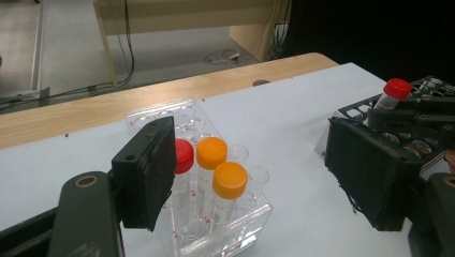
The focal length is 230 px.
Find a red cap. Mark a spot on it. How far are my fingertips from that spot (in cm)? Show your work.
Where the fingertips would meet: at (247, 143), depth ≈ 11.4 cm
Red cap: at (397, 88), depth ≈ 22.2 cm
Ahead = object depth - fingertip depth = 22.2 - 11.4 = 10.8 cm
Right of the fingertips ≈ 15.4 cm
Down from the fingertips ≈ -4.6 cm
Total distance = √(ahead² + right² + down²) = √(10.8² + 15.4² + (-4.6)²) = 19.4 cm
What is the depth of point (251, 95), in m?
0.414
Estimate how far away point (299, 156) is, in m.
0.321
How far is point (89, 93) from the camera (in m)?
1.459
